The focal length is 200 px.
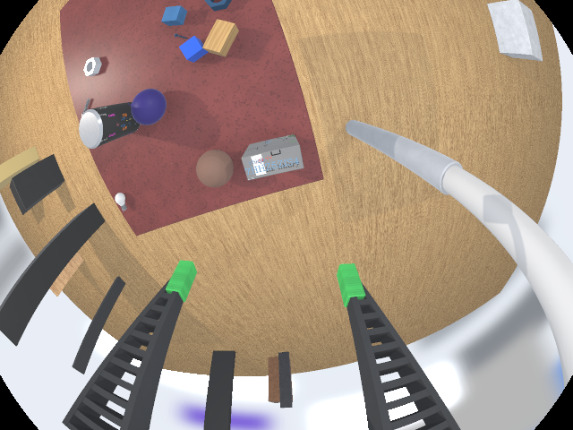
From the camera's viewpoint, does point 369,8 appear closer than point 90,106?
No

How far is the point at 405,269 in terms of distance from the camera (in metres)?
1.683

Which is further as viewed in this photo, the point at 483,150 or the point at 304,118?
the point at 483,150

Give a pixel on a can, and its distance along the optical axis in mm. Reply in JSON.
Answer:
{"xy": [106, 124], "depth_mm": 206}

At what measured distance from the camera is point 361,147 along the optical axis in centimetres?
108.5

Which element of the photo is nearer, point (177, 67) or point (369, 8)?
point (177, 67)

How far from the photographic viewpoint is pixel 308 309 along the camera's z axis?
6.240ft

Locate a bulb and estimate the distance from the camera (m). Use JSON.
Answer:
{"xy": [121, 201], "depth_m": 0.366}

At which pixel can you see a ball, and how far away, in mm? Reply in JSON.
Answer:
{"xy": [214, 168], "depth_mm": 306}

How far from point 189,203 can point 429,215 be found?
1665 millimetres

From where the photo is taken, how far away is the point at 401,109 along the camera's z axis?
3.143ft

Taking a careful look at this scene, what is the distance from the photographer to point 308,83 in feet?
2.936

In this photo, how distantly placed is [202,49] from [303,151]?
25.8 centimetres

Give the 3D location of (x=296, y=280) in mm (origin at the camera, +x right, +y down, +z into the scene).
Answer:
(86, 551, 1647)

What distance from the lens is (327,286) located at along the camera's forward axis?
1.711m

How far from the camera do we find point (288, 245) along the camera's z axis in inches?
56.67

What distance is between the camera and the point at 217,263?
1511 mm

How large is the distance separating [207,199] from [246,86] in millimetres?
236

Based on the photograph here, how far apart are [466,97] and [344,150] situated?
106.3cm

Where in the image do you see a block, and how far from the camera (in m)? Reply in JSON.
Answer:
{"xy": [221, 38], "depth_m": 0.216}

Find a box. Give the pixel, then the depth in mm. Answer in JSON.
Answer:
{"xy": [272, 157], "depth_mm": 271}

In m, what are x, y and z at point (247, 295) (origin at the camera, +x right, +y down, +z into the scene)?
(-0.353, 0.727, 1.732)
